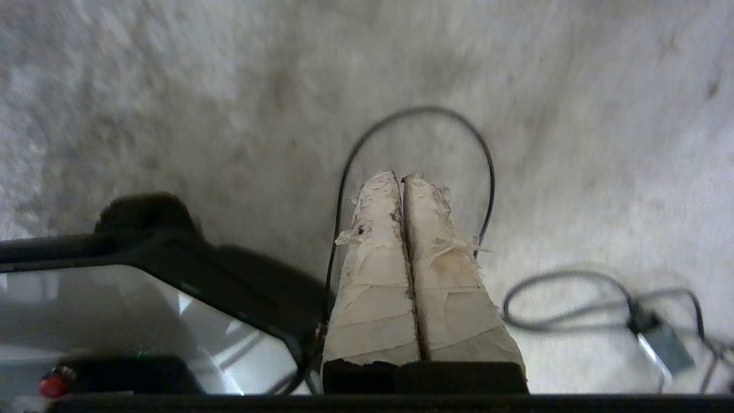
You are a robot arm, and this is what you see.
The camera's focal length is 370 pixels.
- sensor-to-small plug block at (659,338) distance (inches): 23.2
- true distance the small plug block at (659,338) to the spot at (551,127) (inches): 16.0
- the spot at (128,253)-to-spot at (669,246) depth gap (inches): 9.7
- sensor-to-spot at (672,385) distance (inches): 25.4
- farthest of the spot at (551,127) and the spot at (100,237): spot at (551,127)
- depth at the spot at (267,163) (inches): 20.9
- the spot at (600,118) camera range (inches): 19.3
